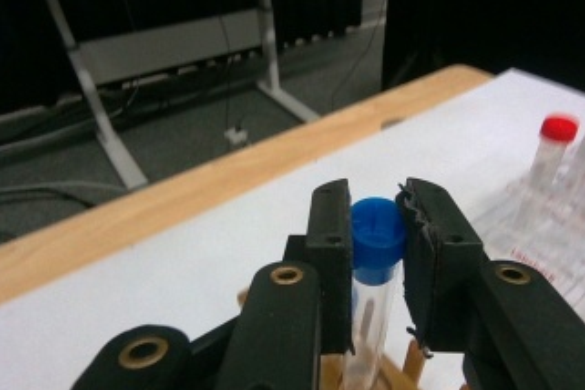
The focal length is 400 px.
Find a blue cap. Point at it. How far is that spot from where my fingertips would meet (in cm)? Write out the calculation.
Where the fingertips would meet: at (372, 227), depth ≈ 11.4 cm
Blue cap: at (378, 223), depth ≈ 9.0 cm
Ahead = object depth − fingertip depth = 9.0 − 11.4 = -2.4 cm
Right of the fingertips ≈ -0.1 cm
Down from the fingertips ≈ -0.2 cm
Distance = √(ahead² + right² + down²) = √((-2.4)² + (-0.1)² + (-0.2)²) = 2.4 cm
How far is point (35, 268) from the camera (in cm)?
34.1
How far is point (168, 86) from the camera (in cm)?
197.3
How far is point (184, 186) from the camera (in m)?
0.431
